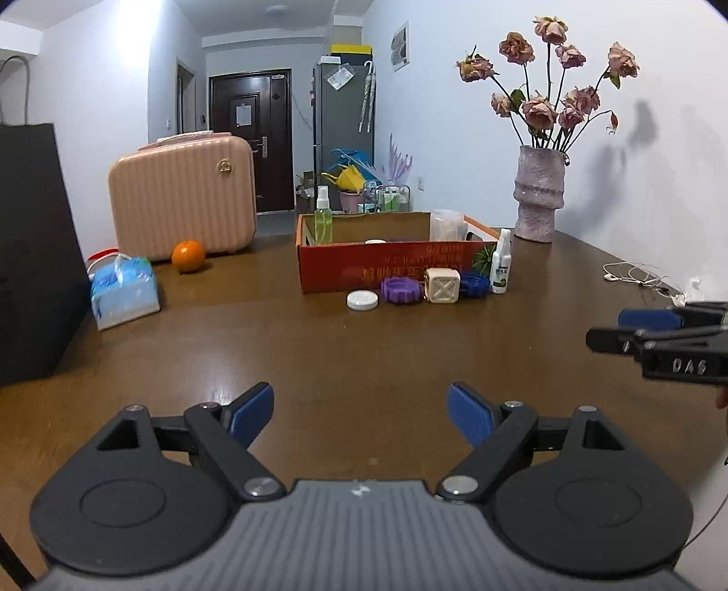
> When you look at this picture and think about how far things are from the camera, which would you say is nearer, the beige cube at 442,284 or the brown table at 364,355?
The brown table sits closer.
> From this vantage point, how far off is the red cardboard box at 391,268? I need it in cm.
About 48.2 cm from the camera.
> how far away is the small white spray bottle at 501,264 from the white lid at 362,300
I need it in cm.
Straight line: 20.9 cm.
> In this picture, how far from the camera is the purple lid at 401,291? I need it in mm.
It's roughly 440 mm from the lens.
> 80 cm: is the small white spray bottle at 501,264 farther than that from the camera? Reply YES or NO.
NO
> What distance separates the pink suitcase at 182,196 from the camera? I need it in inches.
Somewhere near 22.1 in.
